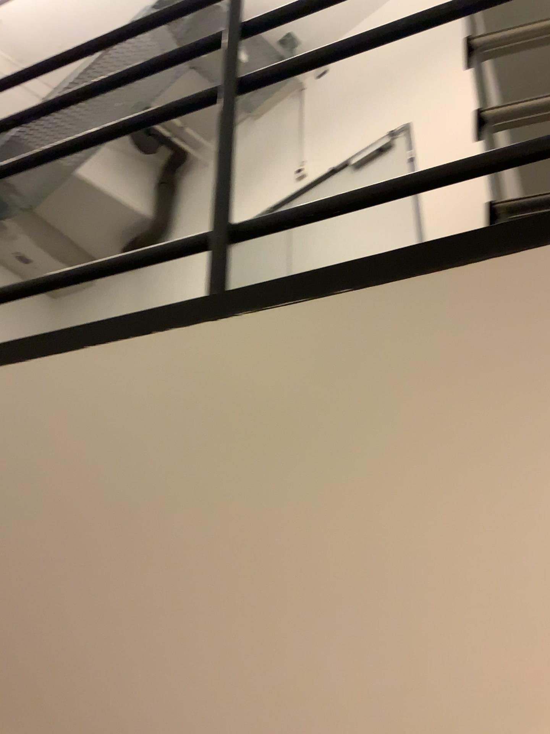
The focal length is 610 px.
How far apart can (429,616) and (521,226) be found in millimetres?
558

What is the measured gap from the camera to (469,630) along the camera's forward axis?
0.60 meters

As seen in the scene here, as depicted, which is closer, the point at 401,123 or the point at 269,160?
the point at 401,123

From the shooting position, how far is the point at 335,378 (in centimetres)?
79

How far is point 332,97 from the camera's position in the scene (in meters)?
4.30

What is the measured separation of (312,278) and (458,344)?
0.24 metres

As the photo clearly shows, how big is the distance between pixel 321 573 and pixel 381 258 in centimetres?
42

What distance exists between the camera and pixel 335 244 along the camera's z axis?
3.67 metres

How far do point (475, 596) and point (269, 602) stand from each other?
0.74 ft

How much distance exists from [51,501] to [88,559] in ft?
0.38

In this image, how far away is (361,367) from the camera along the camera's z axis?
785 millimetres

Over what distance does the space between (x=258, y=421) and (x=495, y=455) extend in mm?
297

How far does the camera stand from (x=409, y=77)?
3.78m

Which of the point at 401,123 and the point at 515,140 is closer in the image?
the point at 515,140

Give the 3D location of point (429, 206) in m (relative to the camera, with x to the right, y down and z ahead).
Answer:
(0.85, -0.83, 3.33)

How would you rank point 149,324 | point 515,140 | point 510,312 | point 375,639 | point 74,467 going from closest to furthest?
point 375,639, point 510,312, point 74,467, point 149,324, point 515,140

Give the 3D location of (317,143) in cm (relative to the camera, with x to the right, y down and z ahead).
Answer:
(31, -150, 426)

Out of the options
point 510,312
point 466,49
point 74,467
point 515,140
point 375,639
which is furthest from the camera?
point 466,49

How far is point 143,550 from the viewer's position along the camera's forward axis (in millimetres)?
788

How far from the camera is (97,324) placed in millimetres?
1055

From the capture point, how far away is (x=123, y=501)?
833 millimetres

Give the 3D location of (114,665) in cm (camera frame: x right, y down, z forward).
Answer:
(-19, 36, 73)

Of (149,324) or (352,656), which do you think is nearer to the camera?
(352,656)
